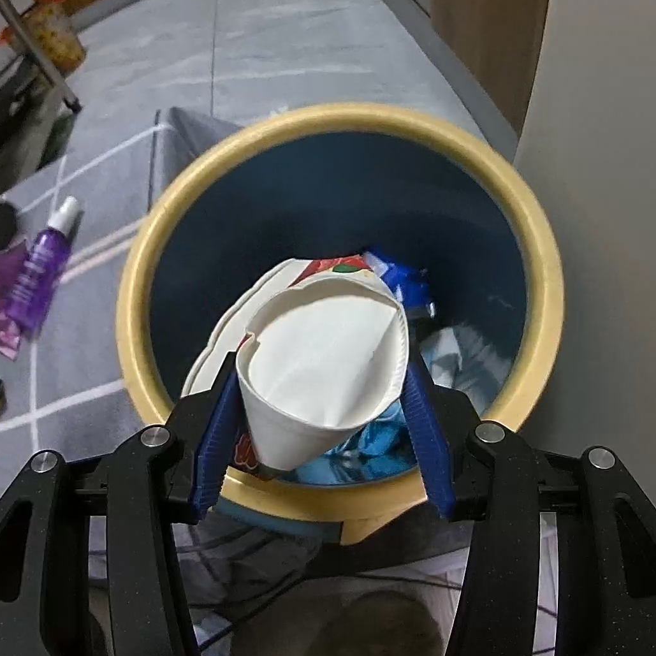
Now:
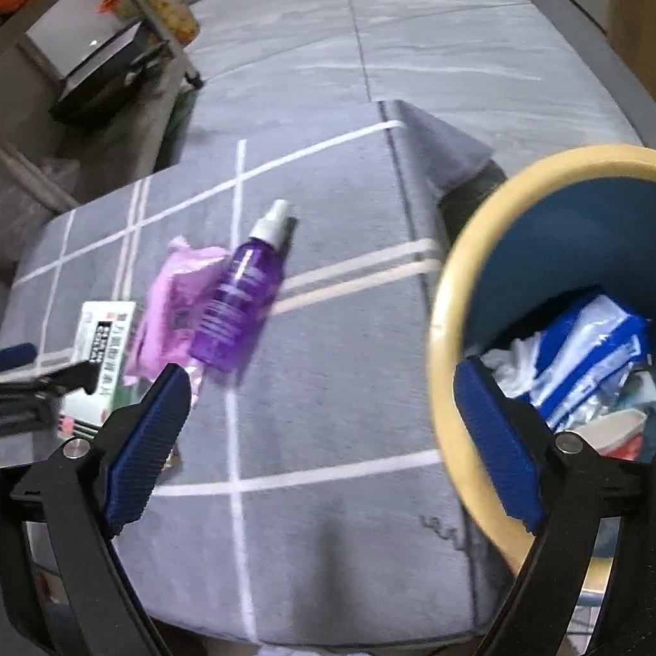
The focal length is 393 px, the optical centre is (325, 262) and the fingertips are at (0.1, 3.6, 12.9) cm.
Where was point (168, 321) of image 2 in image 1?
out of view
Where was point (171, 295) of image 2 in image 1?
out of view
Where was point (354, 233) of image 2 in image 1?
[115, 215]
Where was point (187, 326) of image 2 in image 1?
[5, 296]
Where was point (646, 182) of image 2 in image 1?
[352, 132]
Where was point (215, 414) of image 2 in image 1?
[25, 362]
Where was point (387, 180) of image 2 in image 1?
[143, 171]
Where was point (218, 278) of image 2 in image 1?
[23, 257]
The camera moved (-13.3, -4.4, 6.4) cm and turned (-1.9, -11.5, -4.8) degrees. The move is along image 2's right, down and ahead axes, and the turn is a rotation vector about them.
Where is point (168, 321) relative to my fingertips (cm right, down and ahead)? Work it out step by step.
Match in image 1: out of view, so can't triangulate
Depth by eye ≈ 23.7 cm
Right of the camera ≈ -10.1 cm
Down from the camera ≈ 3.8 cm
Offset = (right, down, depth) - fingertips = (-10.1, 3.8, 23.7) - (0.1, 3.6, 12.9) = (-10.2, 0.2, 10.8) cm
Between the fingers? no
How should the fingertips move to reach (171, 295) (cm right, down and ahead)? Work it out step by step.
Match in image 1: out of view, so can't triangulate
Depth by eye ≈ 23.6 cm
Right of the camera ≈ -9.8 cm
Down from the camera ≈ 2.1 cm
Offset = (right, down, depth) - fingertips = (-9.8, 2.1, 23.6) - (0.1, 3.6, 12.9) = (-9.9, -1.5, 10.7) cm
Between the fingers? no
